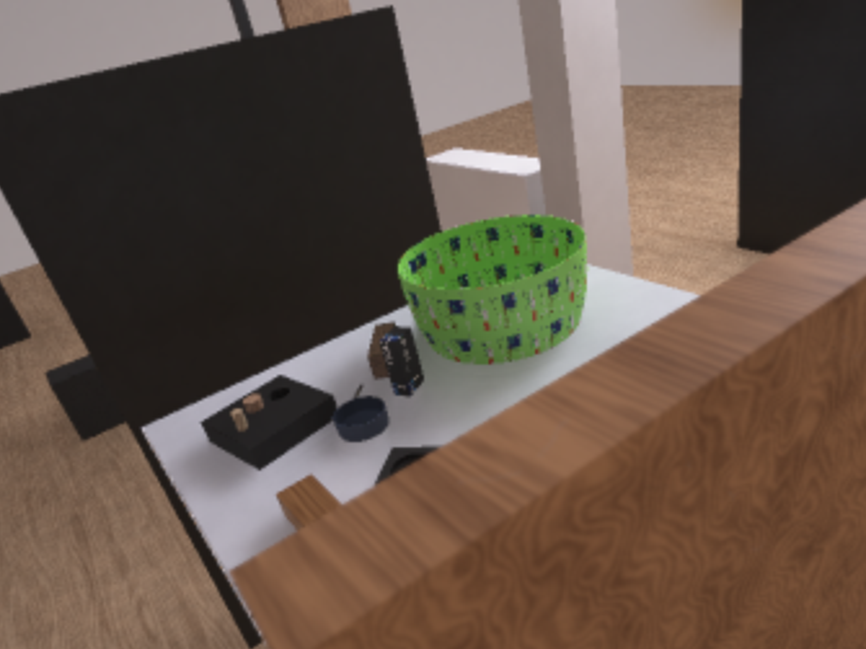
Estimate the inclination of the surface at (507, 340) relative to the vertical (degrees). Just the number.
13
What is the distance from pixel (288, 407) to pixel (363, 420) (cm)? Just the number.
8.3
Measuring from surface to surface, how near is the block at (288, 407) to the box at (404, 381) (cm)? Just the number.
6.4
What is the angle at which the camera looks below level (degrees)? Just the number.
25
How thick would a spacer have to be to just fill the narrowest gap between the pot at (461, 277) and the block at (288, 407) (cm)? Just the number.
13.7
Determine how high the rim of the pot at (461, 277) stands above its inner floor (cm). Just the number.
9.5
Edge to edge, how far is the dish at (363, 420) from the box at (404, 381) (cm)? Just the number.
3.2
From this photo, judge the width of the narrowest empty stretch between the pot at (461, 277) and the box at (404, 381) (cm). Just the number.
3.4
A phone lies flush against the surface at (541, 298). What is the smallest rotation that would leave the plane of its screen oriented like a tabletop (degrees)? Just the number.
86
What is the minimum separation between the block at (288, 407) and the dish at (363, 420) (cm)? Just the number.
1.4
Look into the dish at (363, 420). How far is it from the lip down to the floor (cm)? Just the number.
1.6
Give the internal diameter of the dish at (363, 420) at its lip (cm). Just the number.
5.3
